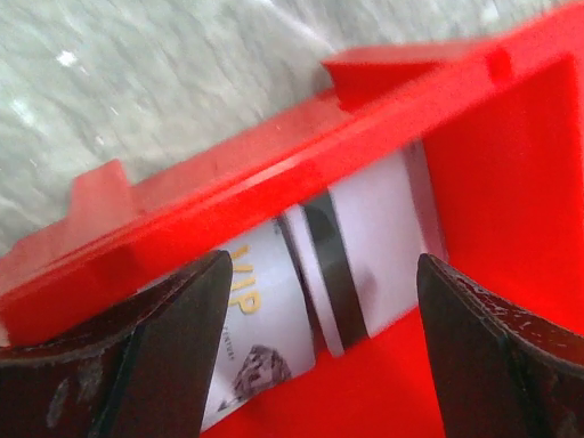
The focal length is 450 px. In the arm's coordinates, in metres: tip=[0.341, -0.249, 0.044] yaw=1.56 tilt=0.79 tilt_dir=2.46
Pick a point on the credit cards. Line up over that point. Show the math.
Credit cards: at (339, 252)
Spot straight below the gripper: (305, 249)
Error right in the picture ≈ 0.014 m
Error up in the picture ≈ -0.004 m
Picture right, in the arm's axes = (cos(yaw), sin(yaw)) = (cos(1.56), sin(1.56)) = (0.011, 1.000)
Picture up, in the arm's axes = (-sin(yaw), cos(yaw)) = (-1.000, 0.011)
Move = error right × picture right + error up × picture up = 0.014 × (0.011, 1.000) + (-0.004) × (-1.000, 0.011) = (0.004, 0.014) m
Target = tip + move = (0.341, -0.249) + (0.004, 0.014) = (0.345, -0.235) m
Length of the move = √(0.004² + 0.014²) = 0.015 m
Lined up before the move (within 0.02 m)? 0.015 < 0.02, so yes
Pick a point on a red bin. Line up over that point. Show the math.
Red bin: at (510, 161)
Spot straight below the gripper: (305, 249)
Error right in the picture ≈ 0.054 m
Error up in the picture ≈ 0.034 m
Picture right, in the arm's axes = (cos(yaw), sin(yaw)) = (cos(1.56), sin(1.56)) = (0.011, 1.000)
Picture up, in the arm's axes = (-sin(yaw), cos(yaw)) = (-1.000, 0.011)
Move = error right × picture right + error up × picture up = 0.054 × (0.011, 1.000) + 0.034 × (-1.000, 0.011) = (-0.033, 0.054) m
Target = tip + move = (0.341, -0.249) + (-0.033, 0.054) = (0.308, -0.195) m
Length of the move = √((-0.033)² + 0.054²) = 0.063 m
Lined up before the move (within 0.02 m)? 0.063 ≥ 0.02, so no
